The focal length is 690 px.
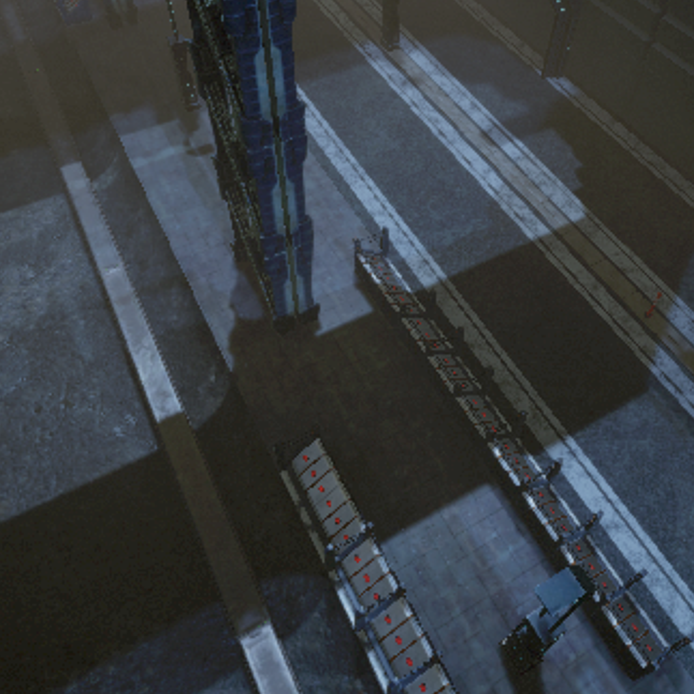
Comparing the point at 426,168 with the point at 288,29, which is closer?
the point at 288,29

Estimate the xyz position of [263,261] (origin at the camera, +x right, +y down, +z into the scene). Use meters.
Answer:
(-1.78, -1.96, 14.91)

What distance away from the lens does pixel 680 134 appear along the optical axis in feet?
64.2

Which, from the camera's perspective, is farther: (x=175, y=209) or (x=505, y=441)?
(x=175, y=209)

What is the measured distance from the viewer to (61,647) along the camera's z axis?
14813mm

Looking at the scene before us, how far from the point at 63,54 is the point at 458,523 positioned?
2159 cm

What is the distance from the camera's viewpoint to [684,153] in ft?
64.9

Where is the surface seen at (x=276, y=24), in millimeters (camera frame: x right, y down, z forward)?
(-1103, -5088, 10228)

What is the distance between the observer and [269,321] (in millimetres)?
17463

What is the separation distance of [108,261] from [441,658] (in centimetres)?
1278

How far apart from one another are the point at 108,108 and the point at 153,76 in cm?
208

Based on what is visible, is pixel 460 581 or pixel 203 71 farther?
pixel 460 581

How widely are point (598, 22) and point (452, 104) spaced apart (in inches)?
206

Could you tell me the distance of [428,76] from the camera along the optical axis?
2282 cm

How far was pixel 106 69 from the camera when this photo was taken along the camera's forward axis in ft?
75.6

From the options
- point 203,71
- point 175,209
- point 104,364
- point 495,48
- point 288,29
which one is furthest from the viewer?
point 495,48

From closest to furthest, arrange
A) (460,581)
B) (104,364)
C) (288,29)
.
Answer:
(288,29) < (460,581) < (104,364)

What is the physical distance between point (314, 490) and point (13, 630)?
21.3 feet

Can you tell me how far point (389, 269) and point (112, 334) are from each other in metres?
7.50

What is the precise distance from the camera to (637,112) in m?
20.7

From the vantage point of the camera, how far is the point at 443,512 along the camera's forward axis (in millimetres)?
14881

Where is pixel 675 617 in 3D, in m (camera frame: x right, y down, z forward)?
(6.34, 5.05, 13.73)

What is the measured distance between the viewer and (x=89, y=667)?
14.6m
